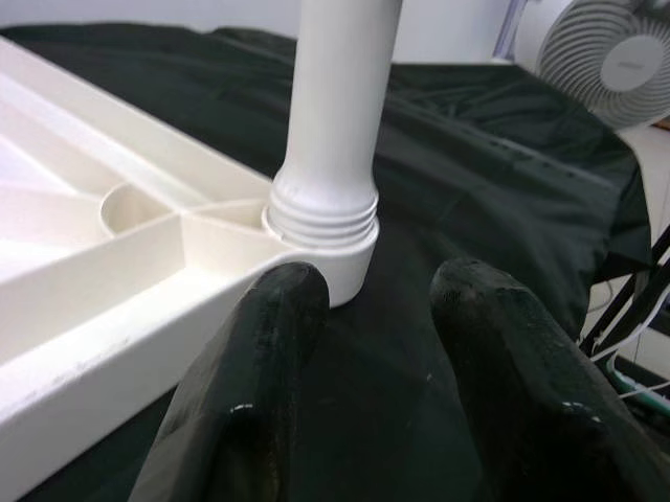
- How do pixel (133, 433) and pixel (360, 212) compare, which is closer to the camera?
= pixel (133, 433)
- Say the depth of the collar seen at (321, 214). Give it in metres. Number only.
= 0.172
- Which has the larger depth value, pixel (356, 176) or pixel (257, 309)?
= pixel (356, 176)
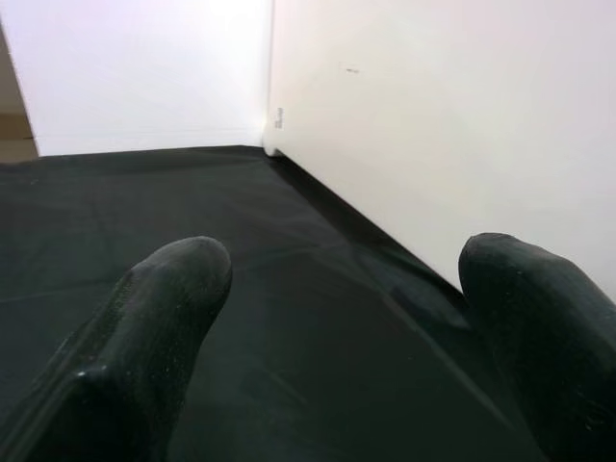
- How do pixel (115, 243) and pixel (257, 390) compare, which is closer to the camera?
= pixel (257, 390)
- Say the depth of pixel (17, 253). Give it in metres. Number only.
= 0.323
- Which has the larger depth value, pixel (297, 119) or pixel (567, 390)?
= pixel (297, 119)
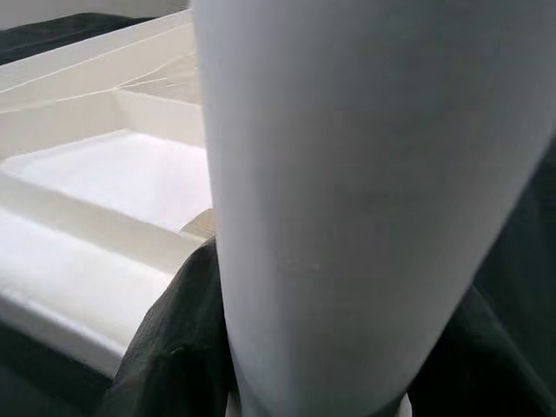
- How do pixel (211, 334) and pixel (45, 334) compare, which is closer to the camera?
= pixel (211, 334)
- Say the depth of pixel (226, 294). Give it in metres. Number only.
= 0.061
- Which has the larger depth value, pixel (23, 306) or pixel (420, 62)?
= pixel (23, 306)
